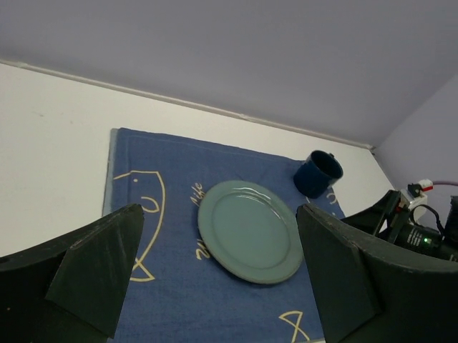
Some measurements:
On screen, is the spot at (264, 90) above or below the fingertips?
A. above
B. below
A
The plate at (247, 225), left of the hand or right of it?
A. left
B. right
B
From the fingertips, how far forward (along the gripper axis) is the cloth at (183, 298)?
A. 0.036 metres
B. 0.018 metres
A
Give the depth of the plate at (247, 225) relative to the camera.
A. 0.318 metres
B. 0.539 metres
B
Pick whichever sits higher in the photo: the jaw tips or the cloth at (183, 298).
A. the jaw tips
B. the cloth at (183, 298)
A
